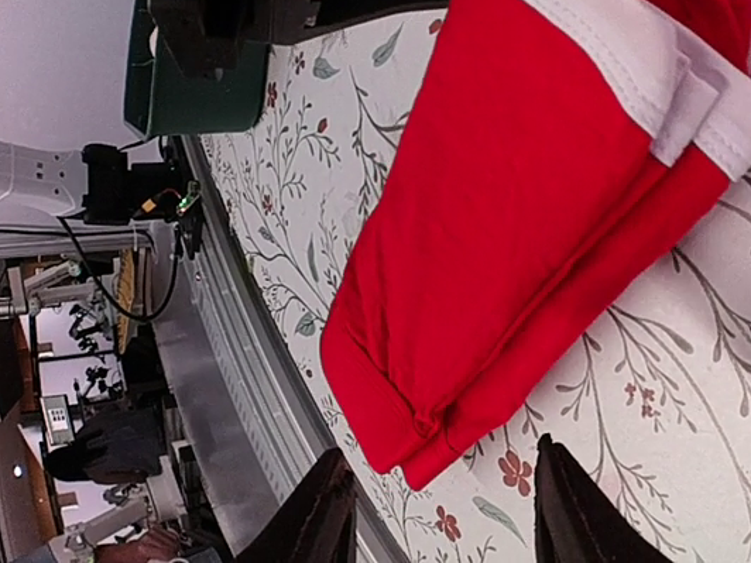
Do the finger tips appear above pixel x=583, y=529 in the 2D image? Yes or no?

yes

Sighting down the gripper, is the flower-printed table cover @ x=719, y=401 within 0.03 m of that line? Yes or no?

no

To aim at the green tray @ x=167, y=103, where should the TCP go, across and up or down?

left: 0.176 m and up: 0.040 m

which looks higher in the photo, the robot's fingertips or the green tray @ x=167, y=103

the green tray @ x=167, y=103

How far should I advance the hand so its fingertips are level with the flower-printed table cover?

0.016 m

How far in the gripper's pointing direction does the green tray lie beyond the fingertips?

0.219 m

